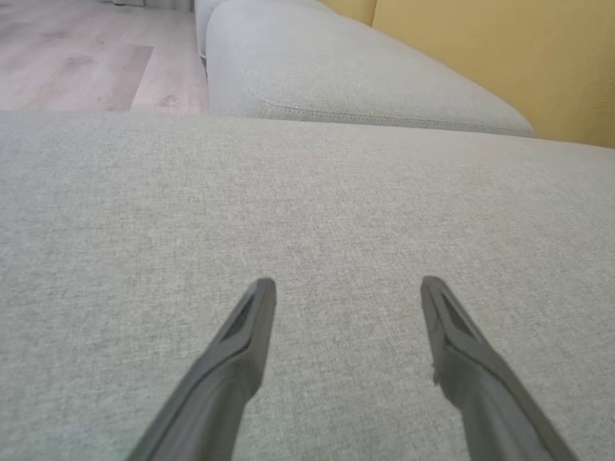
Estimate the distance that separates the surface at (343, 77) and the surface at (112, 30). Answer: about 86.0 in
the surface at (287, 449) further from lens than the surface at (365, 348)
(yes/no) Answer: no
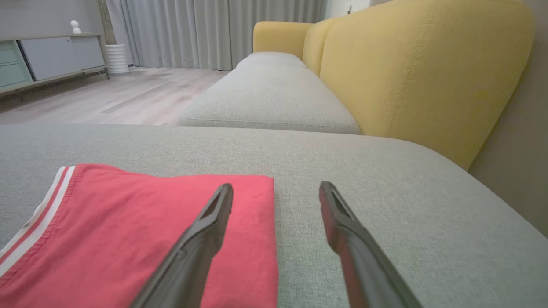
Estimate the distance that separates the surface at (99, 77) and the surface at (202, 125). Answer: about 120.7 in
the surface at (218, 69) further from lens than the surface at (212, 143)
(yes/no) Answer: yes
